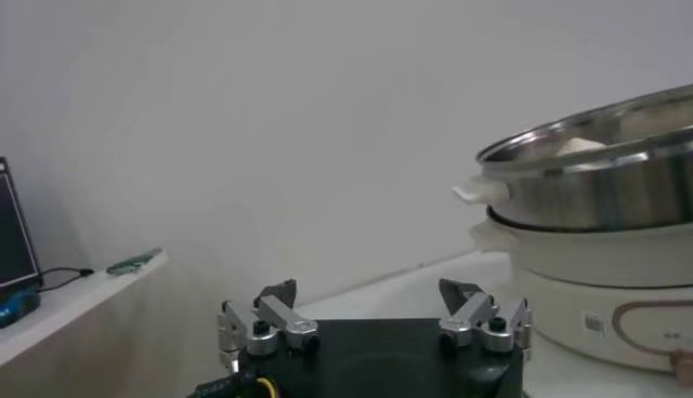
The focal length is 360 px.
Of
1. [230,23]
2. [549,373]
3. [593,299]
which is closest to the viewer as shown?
[593,299]

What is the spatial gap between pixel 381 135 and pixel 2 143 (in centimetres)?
74.8

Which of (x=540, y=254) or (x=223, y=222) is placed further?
(x=223, y=222)

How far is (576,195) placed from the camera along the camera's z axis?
30.6 centimetres

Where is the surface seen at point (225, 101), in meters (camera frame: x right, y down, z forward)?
(-0.238, -0.194, 0.681)

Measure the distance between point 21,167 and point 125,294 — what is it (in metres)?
0.33

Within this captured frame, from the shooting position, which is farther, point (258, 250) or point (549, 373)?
point (258, 250)

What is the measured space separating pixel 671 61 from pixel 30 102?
1.23 meters

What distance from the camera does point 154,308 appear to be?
2.483 feet

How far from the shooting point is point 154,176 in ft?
2.32

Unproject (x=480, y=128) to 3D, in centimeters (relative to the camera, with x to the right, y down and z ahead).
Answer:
(25.3, -14.4, 68.8)

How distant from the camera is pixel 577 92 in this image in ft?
2.21

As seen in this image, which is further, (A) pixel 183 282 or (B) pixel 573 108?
(A) pixel 183 282

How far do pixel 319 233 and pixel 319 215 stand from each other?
0.118ft

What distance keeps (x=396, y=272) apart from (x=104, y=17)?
29.26 inches

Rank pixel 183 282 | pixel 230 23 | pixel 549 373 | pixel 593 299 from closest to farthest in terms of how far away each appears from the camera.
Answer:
pixel 593 299
pixel 549 373
pixel 230 23
pixel 183 282

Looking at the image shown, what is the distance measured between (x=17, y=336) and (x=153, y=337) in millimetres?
446

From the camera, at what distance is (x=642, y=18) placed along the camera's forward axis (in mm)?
650

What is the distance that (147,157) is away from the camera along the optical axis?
2.298 feet

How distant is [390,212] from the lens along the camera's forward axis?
717 mm

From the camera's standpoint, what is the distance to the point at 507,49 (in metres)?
0.66

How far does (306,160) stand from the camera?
2.295 ft

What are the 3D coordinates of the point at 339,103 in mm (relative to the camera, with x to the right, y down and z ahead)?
(-20, -189, 681)
